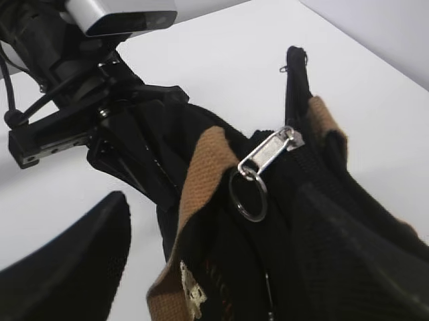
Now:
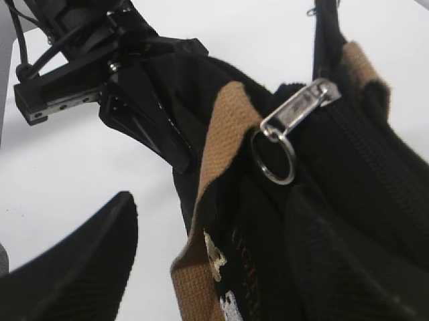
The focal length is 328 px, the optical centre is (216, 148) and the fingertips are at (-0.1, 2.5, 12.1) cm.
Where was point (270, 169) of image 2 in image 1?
[245, 207]
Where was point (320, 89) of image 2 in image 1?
[286, 135]
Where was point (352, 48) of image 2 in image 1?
[316, 101]
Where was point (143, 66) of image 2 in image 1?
[131, 112]
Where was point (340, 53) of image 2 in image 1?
[306, 106]
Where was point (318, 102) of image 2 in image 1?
[285, 147]
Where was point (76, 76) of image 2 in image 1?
[68, 122]
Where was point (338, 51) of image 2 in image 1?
[305, 103]
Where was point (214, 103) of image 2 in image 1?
[196, 143]
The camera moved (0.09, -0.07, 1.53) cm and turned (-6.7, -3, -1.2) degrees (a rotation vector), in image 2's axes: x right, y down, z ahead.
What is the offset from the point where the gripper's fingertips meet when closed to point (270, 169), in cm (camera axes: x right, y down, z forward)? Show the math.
Same point in image 1: (245, 207)
Lens distortion: small
Without the rotation = (245, 207) rotated by (6.7, 3, 1.2) degrees = (261, 169)
Disparity in x = 261 - 270 = -9 px, too small to triangulate
Depth by eye ~ 13.0 cm
Right of the camera = (x - centre x) * depth / focal length = (270 - 216) * 13.0 / 328 = 2.1 cm
Down from the camera = (y - centre y) * depth / focal length = (169 - 148) * 13.0 / 328 = 0.8 cm
From the fingertips = (right, down, depth) - fingertips = (2.1, 0.8, 13.0) - (-0.1, 2.5, 12.1) = (2.2, -1.7, 0.9) cm
If I closed now, would that point be between the fingertips? maybe
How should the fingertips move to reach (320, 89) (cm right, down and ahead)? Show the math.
Same point in image 1: (286, 135)
Lens distortion: small, but the parallax is too slight for a reliable depth
Depth by eye ~ 11.7 cm
Right of the camera = (x - centre x) * depth / focal length = (320 - 216) * 11.7 / 328 = 3.7 cm
Down from the camera = (y - centre y) * depth / focal length = (89 - 148) * 11.7 / 328 = -2.1 cm
From the fingertips = (right, down, depth) - fingertips = (3.7, -2.1, 11.7) - (-0.1, 2.5, 12.1) = (3.8, -4.6, -0.4) cm
If I closed now, would that point be between the fingertips? no
